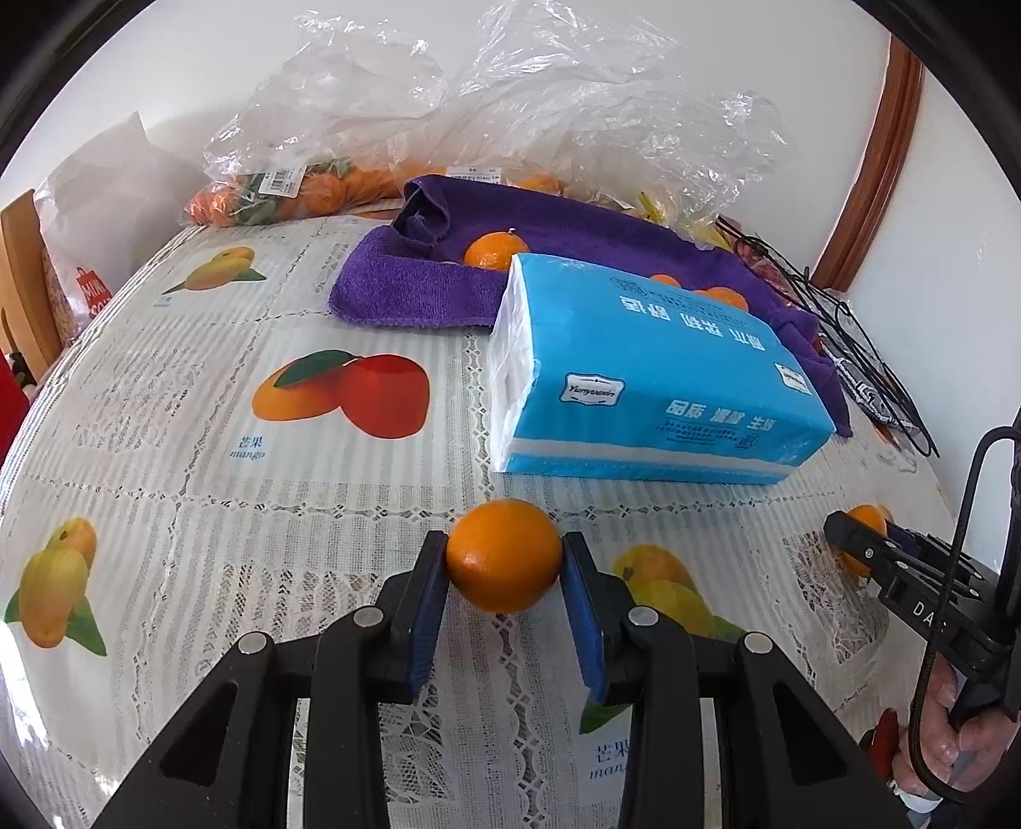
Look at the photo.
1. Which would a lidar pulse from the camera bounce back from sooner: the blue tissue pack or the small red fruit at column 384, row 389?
the blue tissue pack
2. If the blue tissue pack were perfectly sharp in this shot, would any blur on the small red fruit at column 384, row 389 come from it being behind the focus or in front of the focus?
behind the focus
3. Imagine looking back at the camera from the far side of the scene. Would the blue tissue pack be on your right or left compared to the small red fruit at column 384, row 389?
left
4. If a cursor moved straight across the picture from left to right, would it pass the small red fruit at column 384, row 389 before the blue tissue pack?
yes
